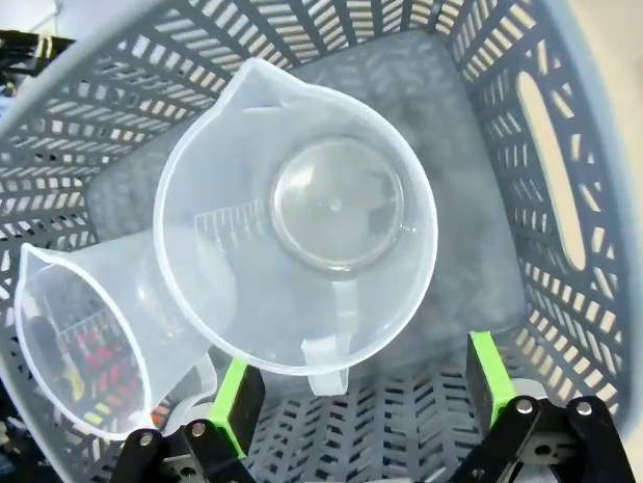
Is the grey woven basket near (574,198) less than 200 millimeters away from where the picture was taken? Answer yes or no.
yes
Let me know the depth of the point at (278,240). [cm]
Roughly 22.4 centimeters from the viewpoint.
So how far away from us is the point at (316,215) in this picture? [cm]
22.2 centimeters from the camera.
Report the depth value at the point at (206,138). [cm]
It's about 12.6 centimeters away.
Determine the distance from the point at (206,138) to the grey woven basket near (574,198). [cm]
I get 13.8 centimeters.
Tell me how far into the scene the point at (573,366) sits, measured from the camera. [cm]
Approximately 15.0 centimeters.
